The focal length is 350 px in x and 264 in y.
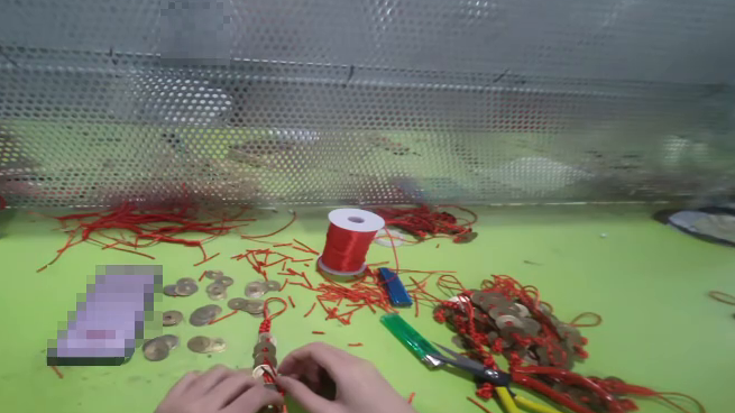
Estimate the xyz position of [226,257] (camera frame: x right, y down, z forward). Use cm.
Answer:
(-19.1, 8.8, 44.9)

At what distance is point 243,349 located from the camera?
0.306m

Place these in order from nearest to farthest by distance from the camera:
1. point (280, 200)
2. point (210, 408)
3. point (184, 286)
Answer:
1. point (210, 408)
2. point (184, 286)
3. point (280, 200)

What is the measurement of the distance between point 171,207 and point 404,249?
1.262ft

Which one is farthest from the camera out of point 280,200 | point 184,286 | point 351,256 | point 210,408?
point 280,200

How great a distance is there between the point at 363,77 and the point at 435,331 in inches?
19.08

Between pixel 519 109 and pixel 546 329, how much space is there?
51.8 cm

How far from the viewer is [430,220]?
652 mm

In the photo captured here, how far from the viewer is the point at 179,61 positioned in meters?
0.509

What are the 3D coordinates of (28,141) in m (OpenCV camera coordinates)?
(-0.559, -0.156, 0.508)

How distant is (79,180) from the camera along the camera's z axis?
554mm

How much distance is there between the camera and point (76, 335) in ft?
0.850

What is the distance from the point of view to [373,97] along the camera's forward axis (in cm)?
67.0

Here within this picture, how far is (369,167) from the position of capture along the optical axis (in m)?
0.952

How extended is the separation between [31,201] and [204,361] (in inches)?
21.99

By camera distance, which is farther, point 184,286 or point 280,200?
point 280,200

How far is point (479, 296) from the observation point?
442mm

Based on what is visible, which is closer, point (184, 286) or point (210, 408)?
point (210, 408)

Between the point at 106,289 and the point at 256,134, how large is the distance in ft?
1.922

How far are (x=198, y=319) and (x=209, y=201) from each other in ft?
0.998

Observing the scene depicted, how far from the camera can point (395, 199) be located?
0.738 meters

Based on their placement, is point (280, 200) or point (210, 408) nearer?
point (210, 408)

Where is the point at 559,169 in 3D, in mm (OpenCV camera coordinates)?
(442, -103, 1045)
